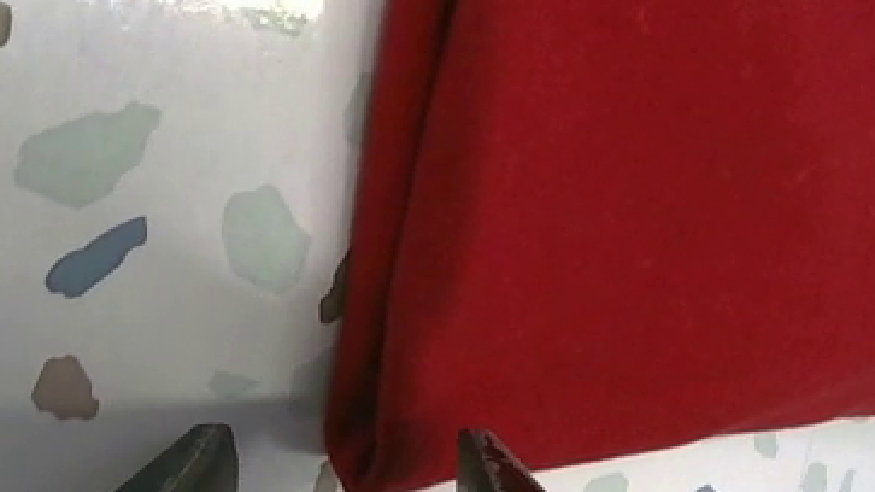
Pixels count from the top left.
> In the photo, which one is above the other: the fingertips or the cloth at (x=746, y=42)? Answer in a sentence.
In the photo, the cloth at (x=746, y=42) is above the fingertips.
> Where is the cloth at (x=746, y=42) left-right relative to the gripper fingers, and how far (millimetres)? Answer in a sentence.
Seen from the wrist camera, the cloth at (x=746, y=42) is offset from the fingertips by 78 millimeters right.
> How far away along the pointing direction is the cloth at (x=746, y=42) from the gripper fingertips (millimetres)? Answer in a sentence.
The forward offset of the cloth at (x=746, y=42) from the gripper's fingertips along the gripper's pointing direction is 78 millimeters.
